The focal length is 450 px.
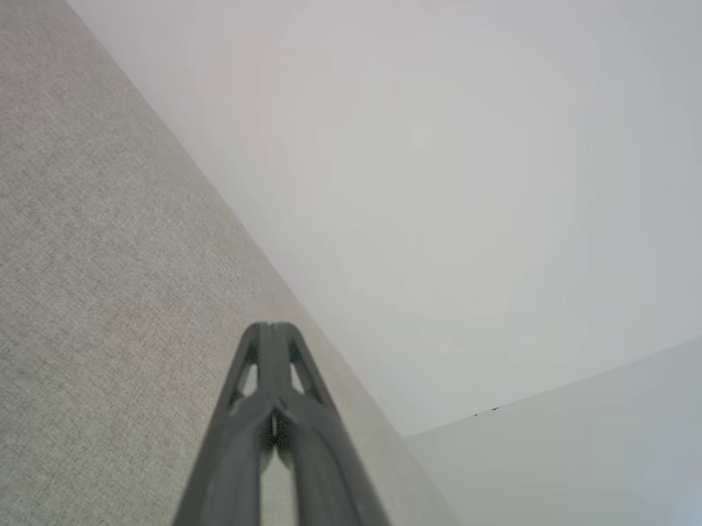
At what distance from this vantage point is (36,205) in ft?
0.623

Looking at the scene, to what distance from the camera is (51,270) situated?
182 millimetres

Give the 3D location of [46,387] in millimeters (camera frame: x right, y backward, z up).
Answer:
(-121, -157, -50)

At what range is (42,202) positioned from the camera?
7.64 inches

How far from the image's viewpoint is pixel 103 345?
0.191 m

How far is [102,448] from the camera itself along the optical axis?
0.558 feet

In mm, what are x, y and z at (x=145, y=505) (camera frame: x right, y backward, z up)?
(-89, -178, -106)

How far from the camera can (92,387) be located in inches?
6.96

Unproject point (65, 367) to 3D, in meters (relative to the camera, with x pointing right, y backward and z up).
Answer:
(-0.120, -0.168, -0.044)

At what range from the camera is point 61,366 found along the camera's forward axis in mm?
167

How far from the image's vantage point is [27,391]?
150 mm

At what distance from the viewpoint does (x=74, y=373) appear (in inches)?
6.73
